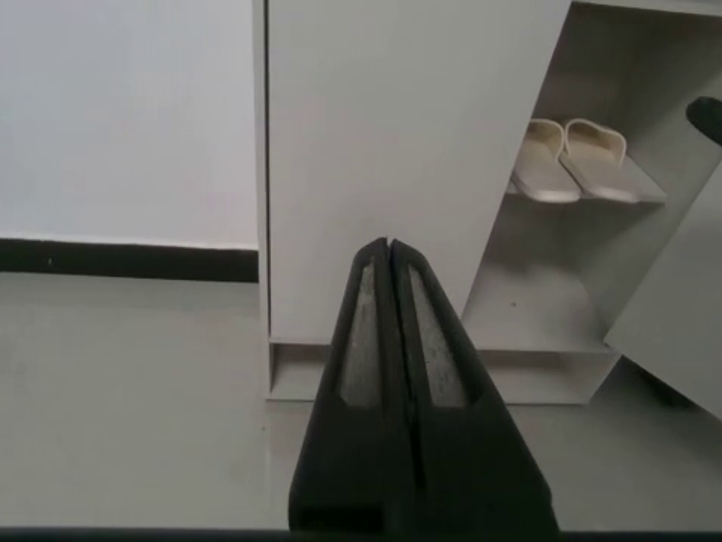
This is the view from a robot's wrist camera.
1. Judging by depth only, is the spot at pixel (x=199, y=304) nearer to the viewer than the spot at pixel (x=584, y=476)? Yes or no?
No
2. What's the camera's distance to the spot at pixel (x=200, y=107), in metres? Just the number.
0.735
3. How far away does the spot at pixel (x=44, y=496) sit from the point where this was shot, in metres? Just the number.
0.622
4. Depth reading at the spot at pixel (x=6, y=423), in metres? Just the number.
0.685
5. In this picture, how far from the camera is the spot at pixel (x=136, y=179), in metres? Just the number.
0.802
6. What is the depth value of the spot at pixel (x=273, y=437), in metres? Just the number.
0.716
